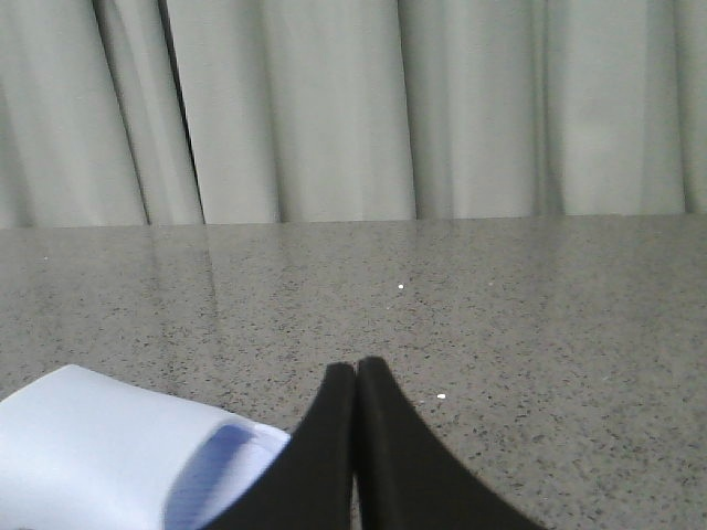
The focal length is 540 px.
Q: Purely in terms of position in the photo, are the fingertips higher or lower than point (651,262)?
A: lower
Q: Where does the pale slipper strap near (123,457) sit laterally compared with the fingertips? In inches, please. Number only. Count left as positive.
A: +3.3
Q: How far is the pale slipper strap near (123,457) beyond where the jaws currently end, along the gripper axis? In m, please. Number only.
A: 0.062
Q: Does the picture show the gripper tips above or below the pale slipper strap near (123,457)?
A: above
